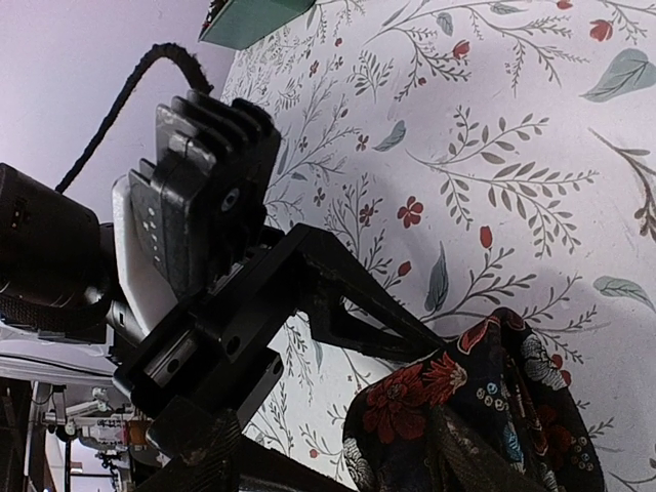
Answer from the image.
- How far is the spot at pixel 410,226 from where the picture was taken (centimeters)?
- Estimated at 17.6 centimeters.
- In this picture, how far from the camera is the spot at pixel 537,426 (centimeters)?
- Close to 8.2 centimeters.
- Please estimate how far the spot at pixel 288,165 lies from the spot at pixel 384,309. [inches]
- I get 7.9 inches.
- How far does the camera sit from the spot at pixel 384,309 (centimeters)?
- Its depth is about 14.0 centimeters.
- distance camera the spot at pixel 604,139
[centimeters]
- 9.7 centimeters.
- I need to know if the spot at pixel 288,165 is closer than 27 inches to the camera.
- Yes
